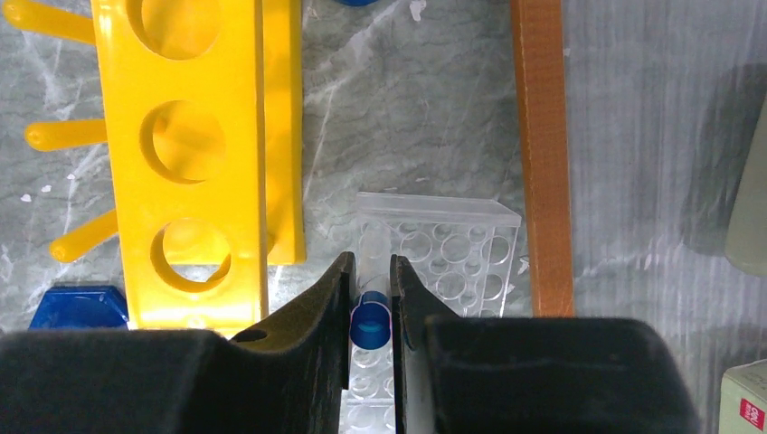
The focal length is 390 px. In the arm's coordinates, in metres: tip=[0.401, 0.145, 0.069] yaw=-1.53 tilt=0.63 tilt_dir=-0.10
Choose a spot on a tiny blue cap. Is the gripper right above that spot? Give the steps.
Tiny blue cap: pixel (371, 316)
Where the gripper would land: (375, 264)
Gap right in the image ≈ -0.003 m
Gap up in the image ≈ -0.004 m
Image right, in the arm's axes = (cos(yaw), sin(yaw)) = (cos(-1.53), sin(-1.53)) = (0.041, -0.999)
Image up, in the arm's axes = (-sin(yaw), cos(yaw)) = (0.999, 0.041)
Move = gap right × image right + gap up × image up = -0.003 × (0.041, -0.999) + (-0.004) × (0.999, 0.041) = (-0.004, 0.003) m
New position = tip + move = (0.401, 0.145) + (-0.004, 0.003) = (0.397, 0.148) m
Length of the move = √((-0.004)² + 0.003²) = 0.005 m
Lined up (within 0.02 m)? 0.005 < 0.02, so yes
